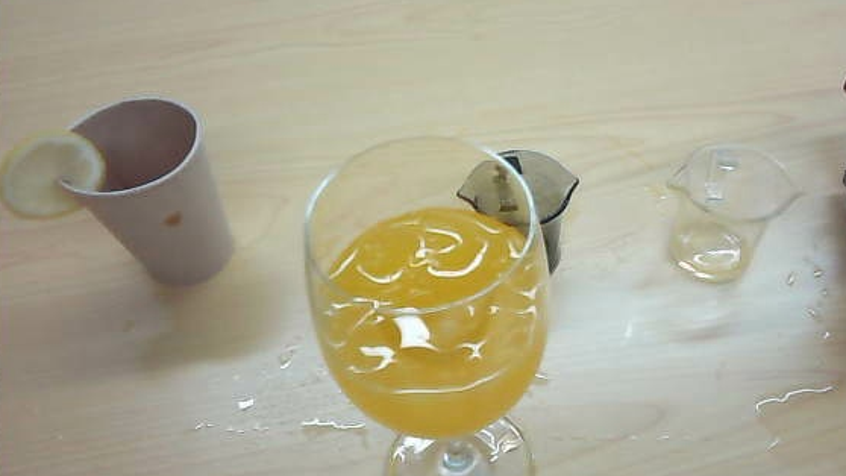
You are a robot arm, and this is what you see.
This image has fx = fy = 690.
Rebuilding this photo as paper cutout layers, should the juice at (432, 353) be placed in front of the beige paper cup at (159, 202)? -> yes
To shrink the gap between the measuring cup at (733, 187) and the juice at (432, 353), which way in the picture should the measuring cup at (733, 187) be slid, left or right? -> left
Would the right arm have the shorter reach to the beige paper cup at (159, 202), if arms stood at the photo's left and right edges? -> no
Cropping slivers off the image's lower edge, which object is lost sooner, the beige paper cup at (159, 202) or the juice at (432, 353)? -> the juice
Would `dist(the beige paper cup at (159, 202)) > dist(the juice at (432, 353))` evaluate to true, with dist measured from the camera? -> yes
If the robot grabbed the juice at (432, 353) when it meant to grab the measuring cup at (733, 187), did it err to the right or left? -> left
